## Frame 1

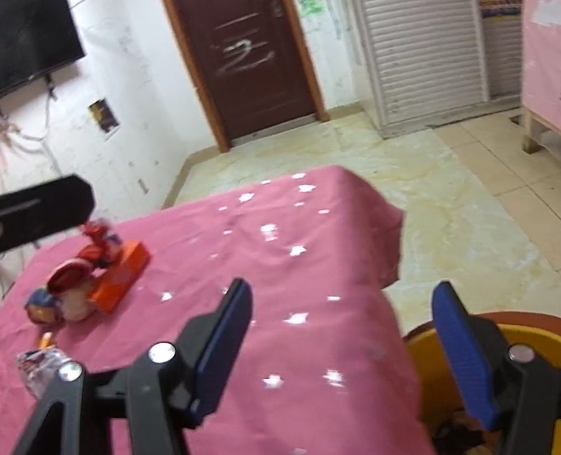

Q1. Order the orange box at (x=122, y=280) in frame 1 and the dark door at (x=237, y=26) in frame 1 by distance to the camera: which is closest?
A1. the orange box

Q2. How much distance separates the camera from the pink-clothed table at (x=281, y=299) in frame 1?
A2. approx. 25.3 cm

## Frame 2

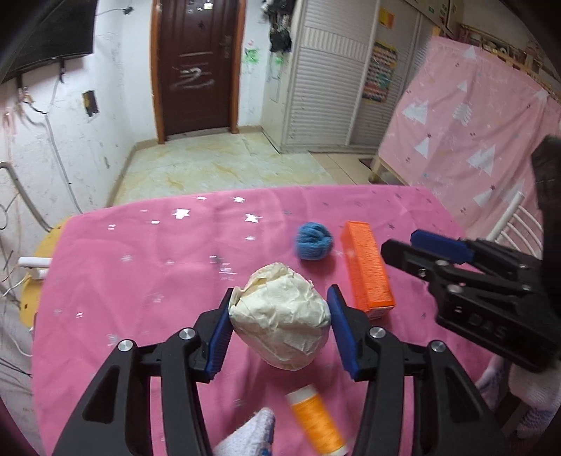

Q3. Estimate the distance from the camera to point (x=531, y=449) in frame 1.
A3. approx. 4.0 cm

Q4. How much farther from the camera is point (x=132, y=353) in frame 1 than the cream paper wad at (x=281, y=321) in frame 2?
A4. 16.8 cm

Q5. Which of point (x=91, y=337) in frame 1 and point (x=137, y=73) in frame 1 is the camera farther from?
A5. point (x=137, y=73) in frame 1

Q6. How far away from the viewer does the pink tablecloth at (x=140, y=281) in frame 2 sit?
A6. approx. 15.2 cm

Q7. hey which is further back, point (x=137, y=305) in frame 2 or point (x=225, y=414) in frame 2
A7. point (x=137, y=305) in frame 2

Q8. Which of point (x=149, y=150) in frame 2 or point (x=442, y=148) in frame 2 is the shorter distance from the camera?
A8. point (x=442, y=148) in frame 2

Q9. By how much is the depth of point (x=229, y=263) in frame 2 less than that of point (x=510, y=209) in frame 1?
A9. 98.1 cm

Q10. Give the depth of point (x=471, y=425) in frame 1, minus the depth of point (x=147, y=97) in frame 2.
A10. -111.9 cm

